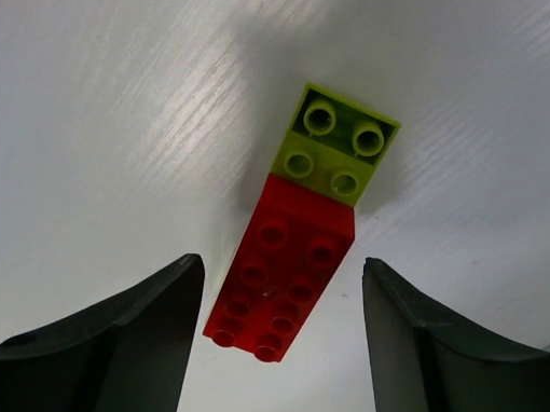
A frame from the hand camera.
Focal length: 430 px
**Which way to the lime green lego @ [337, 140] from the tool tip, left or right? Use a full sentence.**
To grasp the lime green lego @ [337, 140], the jaws have to slide right.

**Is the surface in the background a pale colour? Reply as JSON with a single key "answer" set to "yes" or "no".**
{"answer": "yes"}

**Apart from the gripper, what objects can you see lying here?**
a red Lego piece and a lime green Lego piece

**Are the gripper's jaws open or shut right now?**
open

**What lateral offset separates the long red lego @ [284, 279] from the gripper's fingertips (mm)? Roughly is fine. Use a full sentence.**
With respect to the gripper tips, the lateral displacement of the long red lego @ [284, 279] is 3 mm to the right.

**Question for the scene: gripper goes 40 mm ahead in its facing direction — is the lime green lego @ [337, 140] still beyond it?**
No.

